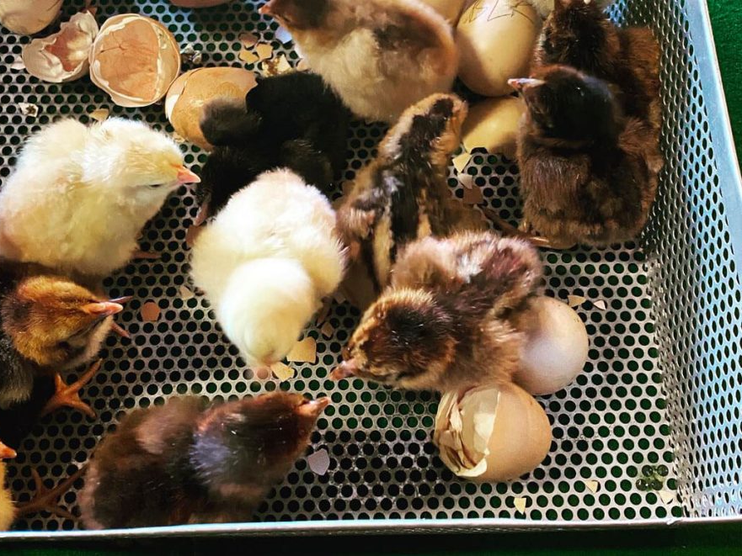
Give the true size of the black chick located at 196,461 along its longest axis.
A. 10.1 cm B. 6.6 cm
A
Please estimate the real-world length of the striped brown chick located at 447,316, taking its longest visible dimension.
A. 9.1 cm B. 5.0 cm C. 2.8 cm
A
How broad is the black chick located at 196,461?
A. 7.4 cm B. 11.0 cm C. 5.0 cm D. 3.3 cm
C
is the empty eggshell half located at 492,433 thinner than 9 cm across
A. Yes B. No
A
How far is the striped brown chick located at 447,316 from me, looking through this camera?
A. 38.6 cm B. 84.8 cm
A
